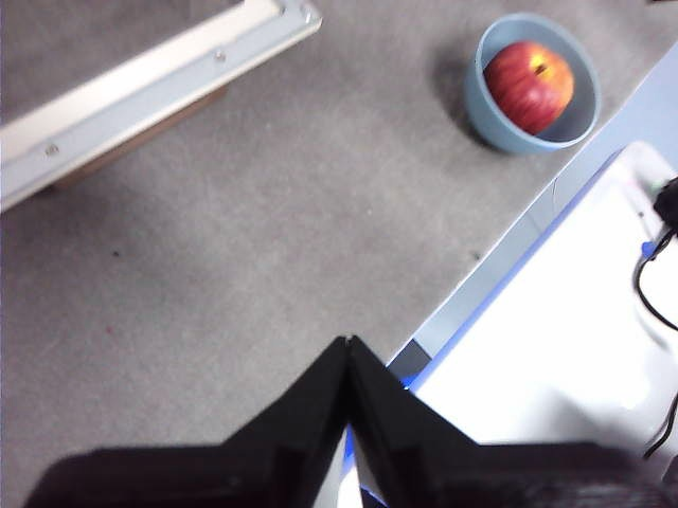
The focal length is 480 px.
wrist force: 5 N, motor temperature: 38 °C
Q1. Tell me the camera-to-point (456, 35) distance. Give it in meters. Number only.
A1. 0.454

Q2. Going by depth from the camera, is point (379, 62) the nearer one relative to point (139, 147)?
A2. no

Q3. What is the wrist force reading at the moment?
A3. 5 N

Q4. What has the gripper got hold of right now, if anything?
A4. Nothing

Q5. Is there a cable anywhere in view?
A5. Yes, a black one

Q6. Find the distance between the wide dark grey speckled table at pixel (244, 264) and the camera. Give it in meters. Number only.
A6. 0.339

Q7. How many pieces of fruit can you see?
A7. Just one

